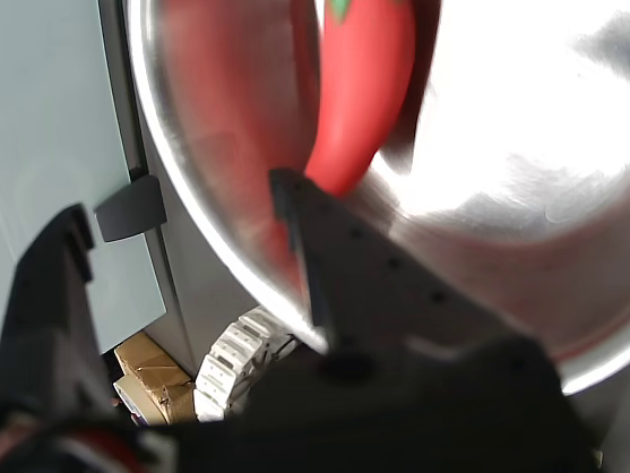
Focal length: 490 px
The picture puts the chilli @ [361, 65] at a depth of 19 cm.
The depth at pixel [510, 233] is 21 cm.
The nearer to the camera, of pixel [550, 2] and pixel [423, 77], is pixel [550, 2].
